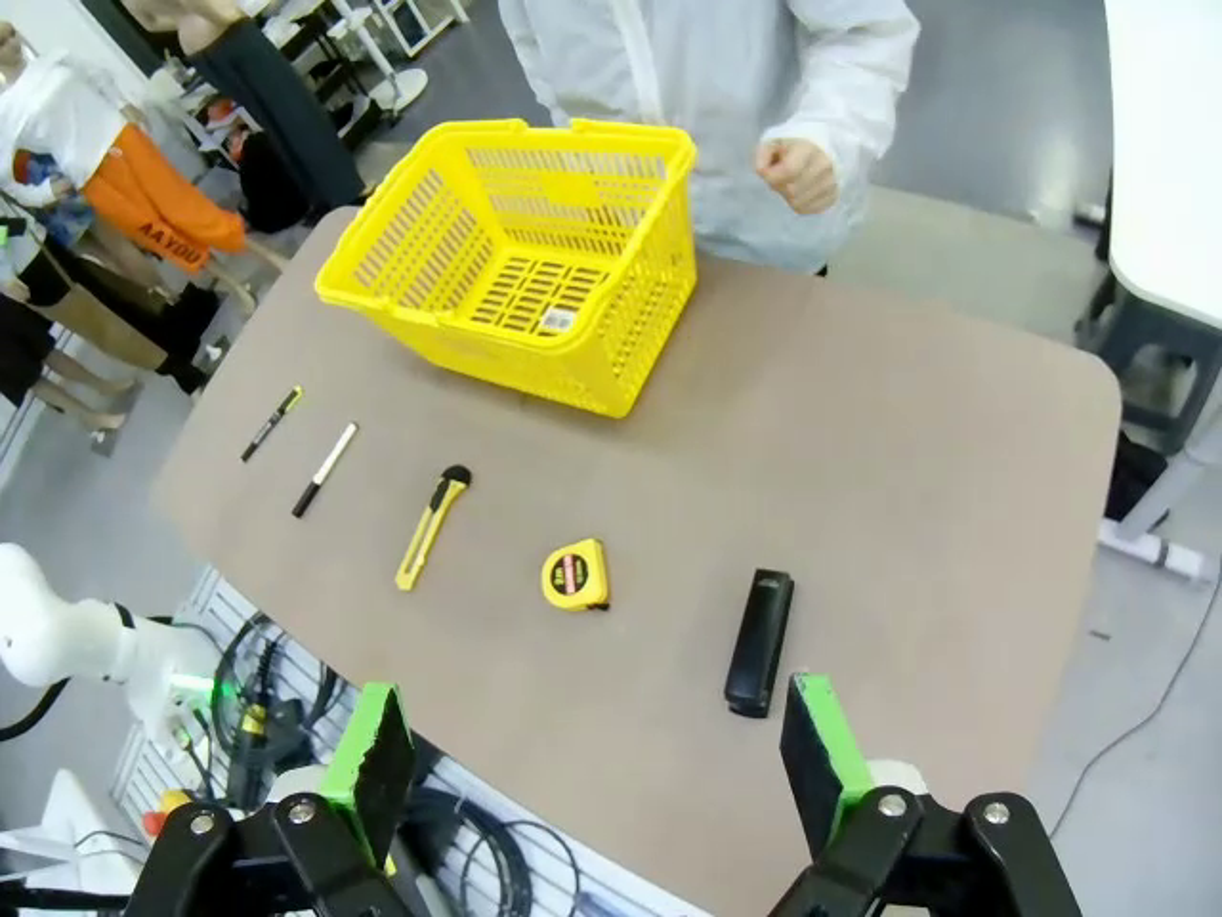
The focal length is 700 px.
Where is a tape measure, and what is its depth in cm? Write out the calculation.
Location: (575, 572)
Endpoints: (571, 544), (576, 611)
Apparent size = √((576 − 571)² + (611 − 544)²) = 67 px
Actual size ≈ 6.2 cm
Depth = focal length × actual size / apparent size = 700 × 6.2 / 67 = 64.8 cm
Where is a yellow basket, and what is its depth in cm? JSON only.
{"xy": [524, 253], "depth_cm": 84.4}
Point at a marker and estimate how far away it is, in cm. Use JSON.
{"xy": [350, 430], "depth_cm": 82.3}
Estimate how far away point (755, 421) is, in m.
0.651
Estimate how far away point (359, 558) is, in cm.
74.0
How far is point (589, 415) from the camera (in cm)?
71.6
